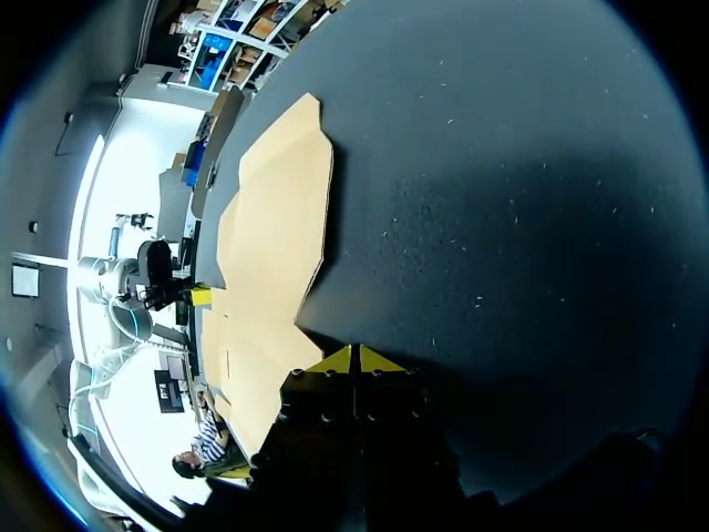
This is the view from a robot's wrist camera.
What distance is the cardboard near (278, 222) from the camera at?
Options: 171 mm | 117 mm
Answer: 171 mm
Estimate depth: point (310, 313).
Options: 38 mm | 57 mm | 87 mm | 131 mm
Answer: 131 mm
Depth of point (205, 407) from the viewer?
Options: 173 mm | 359 mm | 1542 mm | 744 mm
Answer: 1542 mm
Compared with point (176, 214), is point (420, 90) farther from the camera?
Options: No | Yes
Answer: No
farther from camera: point (369, 142) than point (495, 194)?
Options: Yes | No
Answer: Yes
Where along the depth axis is point (256, 425), counting from the camera?
Options: 415 mm | 197 mm
Answer: 197 mm
